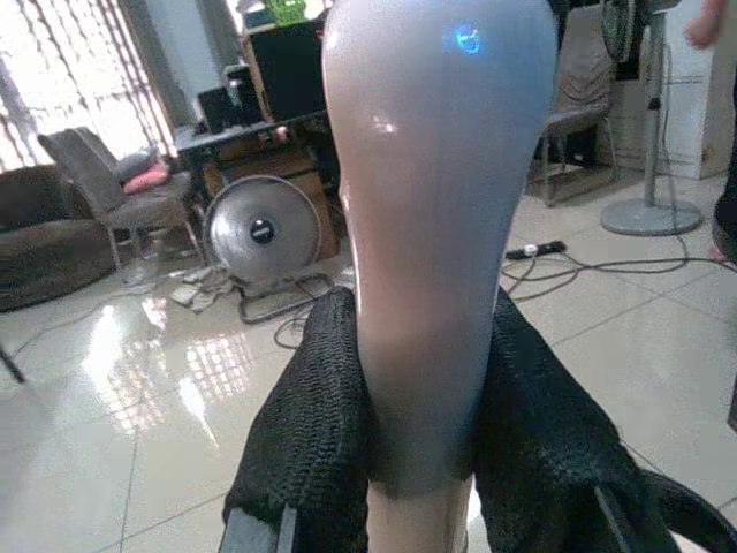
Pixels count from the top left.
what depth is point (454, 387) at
6.5cm

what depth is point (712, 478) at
86.1cm

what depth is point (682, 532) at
62.6cm

